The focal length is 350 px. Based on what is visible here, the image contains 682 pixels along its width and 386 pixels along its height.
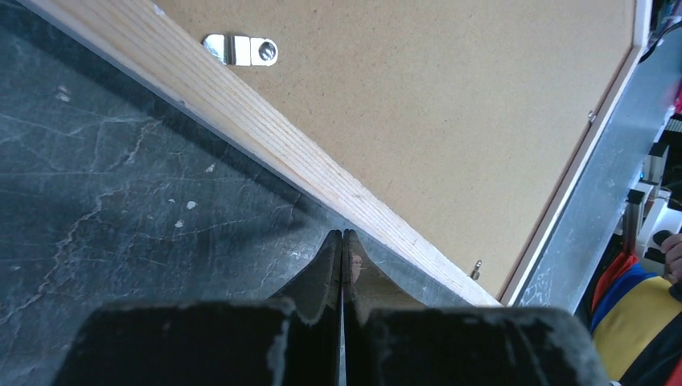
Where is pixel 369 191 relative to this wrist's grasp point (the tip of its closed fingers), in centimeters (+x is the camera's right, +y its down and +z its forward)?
(1.2, -2.0, 0.4)

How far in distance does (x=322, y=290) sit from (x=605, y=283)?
111.3 cm

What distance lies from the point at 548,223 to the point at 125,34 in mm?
367

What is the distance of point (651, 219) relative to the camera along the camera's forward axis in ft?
2.90

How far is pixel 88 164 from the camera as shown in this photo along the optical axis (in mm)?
93

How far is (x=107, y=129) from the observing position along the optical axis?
9.3 cm

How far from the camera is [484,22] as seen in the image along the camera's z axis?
0.18 meters

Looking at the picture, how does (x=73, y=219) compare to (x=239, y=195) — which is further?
(x=239, y=195)

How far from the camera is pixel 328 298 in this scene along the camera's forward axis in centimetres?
7.9

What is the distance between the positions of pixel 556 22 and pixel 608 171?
39.6 cm

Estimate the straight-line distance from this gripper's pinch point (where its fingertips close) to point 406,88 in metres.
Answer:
0.07

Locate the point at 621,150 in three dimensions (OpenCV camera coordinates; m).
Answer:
(0.430, -0.068, 0.538)

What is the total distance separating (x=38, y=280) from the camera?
9.3 centimetres

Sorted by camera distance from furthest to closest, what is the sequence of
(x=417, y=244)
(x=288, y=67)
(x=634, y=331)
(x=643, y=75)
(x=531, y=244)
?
(x=634, y=331), (x=643, y=75), (x=531, y=244), (x=417, y=244), (x=288, y=67)

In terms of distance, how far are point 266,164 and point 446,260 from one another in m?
0.14

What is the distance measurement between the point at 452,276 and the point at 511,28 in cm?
15.5

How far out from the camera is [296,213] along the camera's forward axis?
0.15 meters

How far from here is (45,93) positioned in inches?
3.25

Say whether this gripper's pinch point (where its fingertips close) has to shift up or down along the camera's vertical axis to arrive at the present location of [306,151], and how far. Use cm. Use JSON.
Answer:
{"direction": "up", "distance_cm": 3.4}

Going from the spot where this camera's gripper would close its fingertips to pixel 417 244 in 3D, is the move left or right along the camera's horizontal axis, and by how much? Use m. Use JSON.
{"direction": "right", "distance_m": 0.039}

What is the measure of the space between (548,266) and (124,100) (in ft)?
1.66

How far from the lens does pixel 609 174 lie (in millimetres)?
531

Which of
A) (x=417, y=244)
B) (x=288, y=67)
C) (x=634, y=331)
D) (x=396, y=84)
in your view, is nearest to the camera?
(x=288, y=67)

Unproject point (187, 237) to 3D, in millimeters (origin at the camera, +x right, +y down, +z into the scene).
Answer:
(-54, 15, 118)

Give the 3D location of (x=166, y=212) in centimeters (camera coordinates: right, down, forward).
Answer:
(-5.7, 0.6, 11.0)

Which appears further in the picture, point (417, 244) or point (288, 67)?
point (417, 244)

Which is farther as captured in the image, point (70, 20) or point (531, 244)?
point (531, 244)
